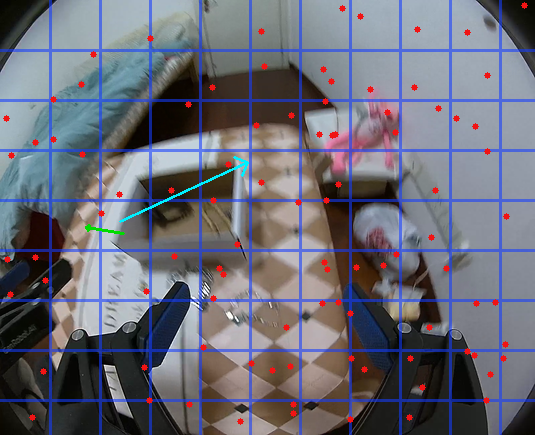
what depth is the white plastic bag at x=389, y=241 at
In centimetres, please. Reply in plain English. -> The camera sees the white plastic bag at x=389, y=241 at a depth of 54.7 centimetres.
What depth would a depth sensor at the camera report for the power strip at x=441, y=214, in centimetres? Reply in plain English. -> The power strip at x=441, y=214 sits 49.5 centimetres from the camera.
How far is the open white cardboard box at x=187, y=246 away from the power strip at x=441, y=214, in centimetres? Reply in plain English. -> The open white cardboard box at x=187, y=246 and the power strip at x=441, y=214 sit about 72.2 centimetres from each other.
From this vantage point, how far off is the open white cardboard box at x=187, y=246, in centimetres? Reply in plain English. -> The open white cardboard box at x=187, y=246 has a depth from the camera of 23.3 centimetres.
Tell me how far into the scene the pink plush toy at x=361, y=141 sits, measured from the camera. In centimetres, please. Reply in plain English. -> The pink plush toy at x=361, y=141 lies at roughly 72.0 centimetres from the camera.
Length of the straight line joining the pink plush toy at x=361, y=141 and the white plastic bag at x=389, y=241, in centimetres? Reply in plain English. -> The distance of the pink plush toy at x=361, y=141 from the white plastic bag at x=389, y=241 is about 43.0 centimetres.
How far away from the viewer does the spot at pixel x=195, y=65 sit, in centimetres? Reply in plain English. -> The spot at pixel x=195, y=65 has a depth from the camera of 164.4 centimetres.
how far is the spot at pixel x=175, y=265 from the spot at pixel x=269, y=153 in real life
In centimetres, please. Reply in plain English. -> The spot at pixel x=175, y=265 lies at a distance from the spot at pixel x=269, y=153 of about 26.5 centimetres.
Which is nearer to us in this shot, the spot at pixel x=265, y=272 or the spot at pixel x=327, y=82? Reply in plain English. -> Checking the spot at pixel x=265, y=272 against the spot at pixel x=327, y=82, the one with less depth is the spot at pixel x=265, y=272.
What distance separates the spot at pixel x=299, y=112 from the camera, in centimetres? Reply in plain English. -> The spot at pixel x=299, y=112 has a depth from the camera of 127.7 centimetres.
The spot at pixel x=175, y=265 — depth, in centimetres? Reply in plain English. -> Looking through the camera, the spot at pixel x=175, y=265 is about 27.9 centimetres away.
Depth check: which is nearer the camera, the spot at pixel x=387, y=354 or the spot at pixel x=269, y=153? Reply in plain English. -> In the depth comparison of the spot at pixel x=387, y=354 and the spot at pixel x=269, y=153, the closer one is the spot at pixel x=387, y=354.
